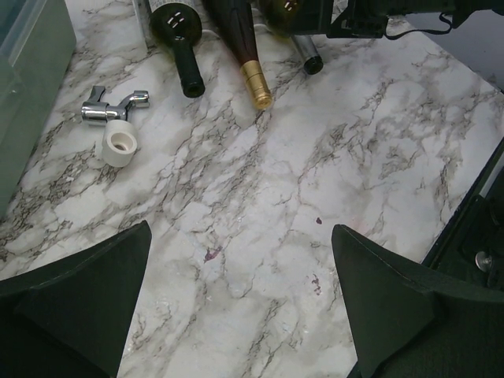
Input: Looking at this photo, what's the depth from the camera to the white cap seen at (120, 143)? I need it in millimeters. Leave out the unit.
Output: 363
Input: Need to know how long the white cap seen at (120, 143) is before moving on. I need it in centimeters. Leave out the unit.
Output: 5.8
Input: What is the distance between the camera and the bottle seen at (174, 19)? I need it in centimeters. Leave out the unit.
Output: 40.6
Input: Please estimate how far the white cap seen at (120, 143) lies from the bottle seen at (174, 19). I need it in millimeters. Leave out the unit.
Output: 186
